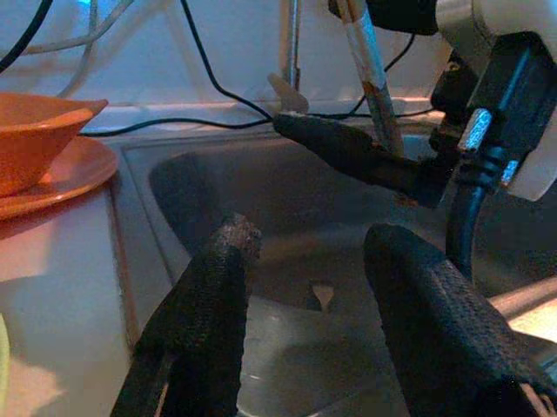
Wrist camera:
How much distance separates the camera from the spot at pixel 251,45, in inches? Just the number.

20

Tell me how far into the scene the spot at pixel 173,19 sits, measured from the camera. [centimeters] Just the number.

46

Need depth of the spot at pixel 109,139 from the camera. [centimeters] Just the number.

46

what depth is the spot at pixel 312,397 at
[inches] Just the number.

4

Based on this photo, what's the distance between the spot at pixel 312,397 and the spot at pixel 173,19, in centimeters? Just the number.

50

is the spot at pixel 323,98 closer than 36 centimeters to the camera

nope

